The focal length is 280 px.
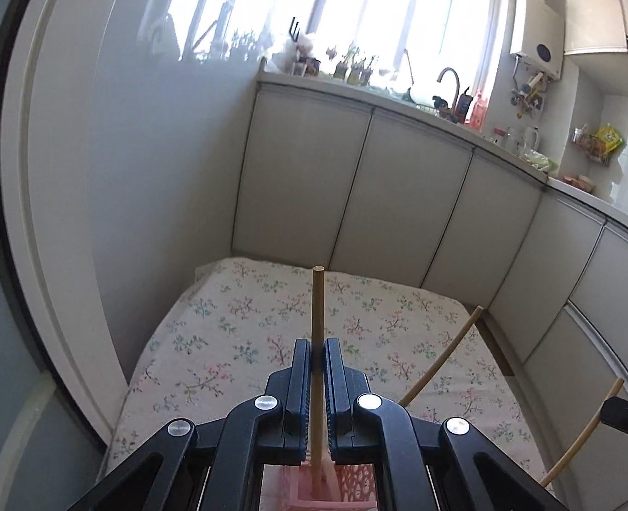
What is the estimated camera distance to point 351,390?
0.081m

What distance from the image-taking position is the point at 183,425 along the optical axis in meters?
0.060

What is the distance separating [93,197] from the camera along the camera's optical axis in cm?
29.7

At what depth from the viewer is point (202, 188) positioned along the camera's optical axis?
696 mm

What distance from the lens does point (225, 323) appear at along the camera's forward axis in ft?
1.403

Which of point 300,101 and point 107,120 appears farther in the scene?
point 300,101

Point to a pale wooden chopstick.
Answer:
(318,319)

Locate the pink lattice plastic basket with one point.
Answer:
(317, 499)

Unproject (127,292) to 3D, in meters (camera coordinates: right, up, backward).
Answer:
(-0.343, -0.062, -0.436)

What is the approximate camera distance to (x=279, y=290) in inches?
21.28

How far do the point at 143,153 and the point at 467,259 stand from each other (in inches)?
46.25

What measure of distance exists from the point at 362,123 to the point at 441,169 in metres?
0.334

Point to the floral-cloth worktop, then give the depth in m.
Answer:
(234,319), 0.441 m

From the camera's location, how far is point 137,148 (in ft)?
1.209

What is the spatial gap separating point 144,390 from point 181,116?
48.4 centimetres

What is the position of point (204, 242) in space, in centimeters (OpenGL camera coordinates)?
(-33.1, 4.3, -82.0)

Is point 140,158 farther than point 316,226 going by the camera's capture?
No

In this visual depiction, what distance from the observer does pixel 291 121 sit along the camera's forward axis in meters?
0.906

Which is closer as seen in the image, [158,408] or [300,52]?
[158,408]

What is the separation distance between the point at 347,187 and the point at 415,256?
15.42 inches
